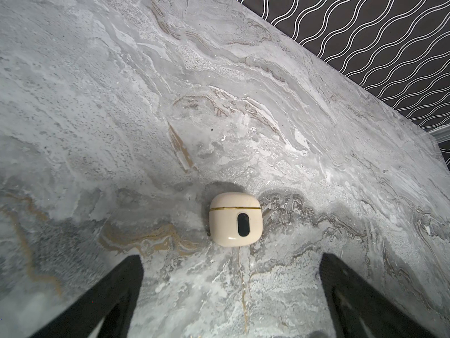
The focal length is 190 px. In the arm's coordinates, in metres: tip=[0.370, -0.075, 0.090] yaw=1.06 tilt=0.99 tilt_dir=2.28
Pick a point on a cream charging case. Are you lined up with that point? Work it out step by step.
Cream charging case: pixel (236, 226)
Spot straight below the gripper: (186, 262)
Offset right in the picture ≈ 0.035 m
Offset up in the picture ≈ 0.027 m
Picture right, in the arm's axes = (cos(yaw), sin(yaw)) = (cos(1.06), sin(1.06)) = (0.489, 0.872)
Picture up, in the arm's axes = (-sin(yaw), cos(yaw)) = (-0.872, 0.489)
Move = offset right × picture right + offset up × picture up = 0.035 × (0.489, 0.872) + 0.027 × (-0.872, 0.489) = (-0.006, 0.044) m
Goal = tip + move = (0.370, -0.075) + (-0.006, 0.044) = (0.364, -0.031) m
Distance to move = √((-0.006)² + 0.044²) = 0.044 m
Lined up (within 0.02 m)? 0.044 ≥ 0.02, so no
